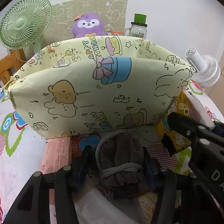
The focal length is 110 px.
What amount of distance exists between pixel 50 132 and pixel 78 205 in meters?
0.089

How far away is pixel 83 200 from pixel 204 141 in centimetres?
10.2

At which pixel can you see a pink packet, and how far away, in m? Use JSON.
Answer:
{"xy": [56, 153], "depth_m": 0.106}

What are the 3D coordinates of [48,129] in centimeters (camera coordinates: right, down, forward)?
(-7.4, 1.9, 10.7)

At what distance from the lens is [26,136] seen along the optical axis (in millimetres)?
132

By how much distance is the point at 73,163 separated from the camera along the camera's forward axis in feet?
0.259

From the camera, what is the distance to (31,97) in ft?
0.225

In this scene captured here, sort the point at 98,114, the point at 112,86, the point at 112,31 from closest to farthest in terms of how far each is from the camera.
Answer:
the point at 112,86
the point at 98,114
the point at 112,31

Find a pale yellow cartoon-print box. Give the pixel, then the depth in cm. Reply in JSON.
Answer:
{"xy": [86, 96], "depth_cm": 8.3}

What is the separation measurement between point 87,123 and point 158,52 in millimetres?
149

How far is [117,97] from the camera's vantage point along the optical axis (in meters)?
0.093

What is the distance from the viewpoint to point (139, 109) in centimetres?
11.3

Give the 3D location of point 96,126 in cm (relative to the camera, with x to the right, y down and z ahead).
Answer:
(-1.8, 1.6, 12.2)

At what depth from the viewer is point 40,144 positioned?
0.126 meters

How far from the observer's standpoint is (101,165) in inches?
3.59

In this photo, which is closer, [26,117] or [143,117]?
[26,117]

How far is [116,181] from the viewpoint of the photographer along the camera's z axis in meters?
0.077

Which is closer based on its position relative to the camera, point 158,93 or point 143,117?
point 158,93

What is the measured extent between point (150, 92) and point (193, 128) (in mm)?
52
